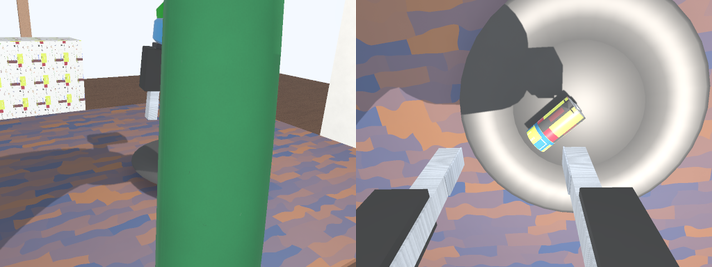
nearer the camera, the spot at (444, 236) or the plate at pixel (602, 71): the plate at pixel (602, 71)
nearer the camera, the battery at pixel (555, 124) or the spot at (369, 172): the battery at pixel (555, 124)
nearer the camera, the spot at (634, 121) or the spot at (502, 37): the spot at (502, 37)
the spot at (652, 46) z-depth: 19 cm
depth to the spot at (516, 55): 20 cm
distance camera to the spot at (518, 77): 22 cm
range the plate at pixel (602, 71) to the battery at pixel (555, 124): 6 cm
